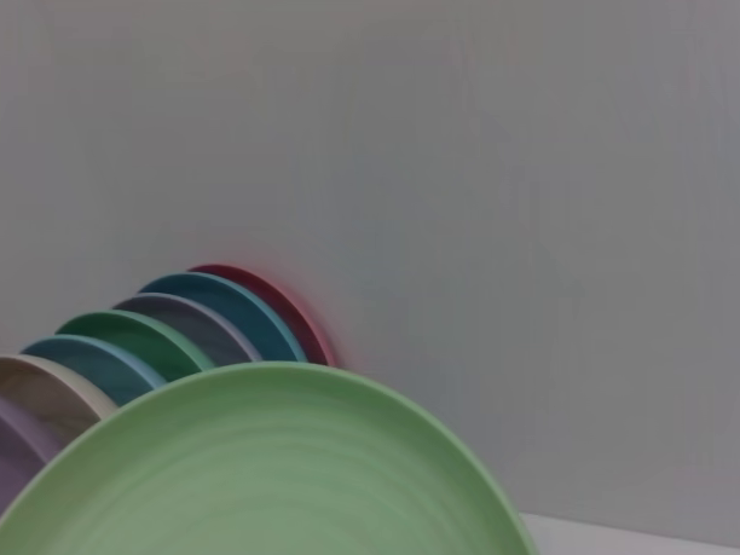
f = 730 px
What's the camera's distance to the surface at (625, 317) (millimeters)? Leave out the unit. -> 430
How far into the scene is the surface at (202, 363), counting from the camera (millimeters)? Leave out the unit. -> 444
Calculate the distance from the surface at (625, 317) to the surface at (730, 328). I need it in millimeters. Leave out the unit. -> 55
distance from camera to the surface at (730, 328) (millimeters)? Leave out the unit. -> 407
Distance, the surface at (202, 363) to the surface at (504, 71) (millimeters)? Leave out the unit. -> 243
Tell me the distance from the viewpoint to the surface at (516, 53). I need it in millimeters. Leave out the unit. -> 392
From this vantage point, how far off is the surface at (509, 56) (millimeters)? Leave out the unit. -> 394
